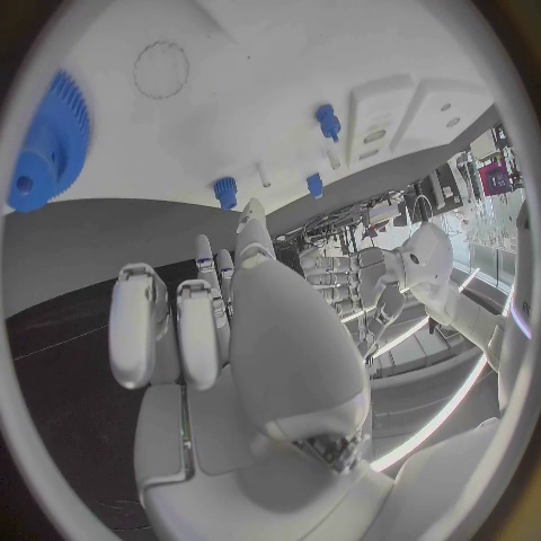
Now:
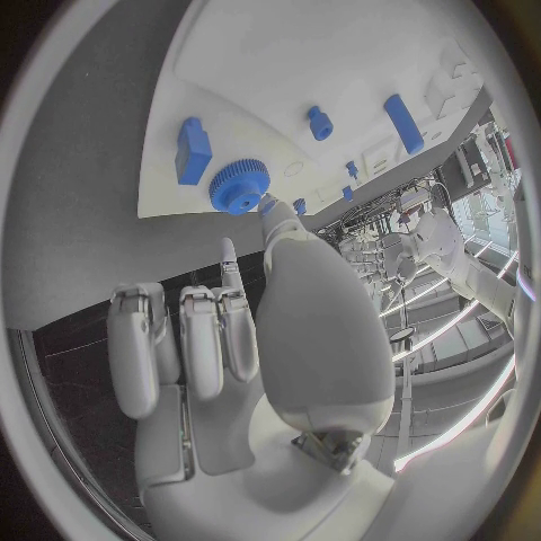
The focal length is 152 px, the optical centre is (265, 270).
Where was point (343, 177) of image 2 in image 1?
[310, 149]
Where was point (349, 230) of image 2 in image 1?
[312, 240]
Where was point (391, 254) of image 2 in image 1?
[370, 276]
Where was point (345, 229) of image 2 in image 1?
[307, 238]
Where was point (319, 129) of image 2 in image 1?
moved
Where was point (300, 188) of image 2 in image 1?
[218, 151]
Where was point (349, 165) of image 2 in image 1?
[325, 114]
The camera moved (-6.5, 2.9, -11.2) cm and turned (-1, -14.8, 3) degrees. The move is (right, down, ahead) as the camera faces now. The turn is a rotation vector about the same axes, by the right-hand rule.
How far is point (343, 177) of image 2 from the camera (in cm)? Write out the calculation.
In image 1: (310, 149)
Lens distortion: too large to triangulate
Estimated depth ≈ 22.2 cm
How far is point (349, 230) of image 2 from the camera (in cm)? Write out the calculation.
In image 1: (312, 240)
Lens distortion: too large to triangulate
Estimated depth ≈ 75.1 cm
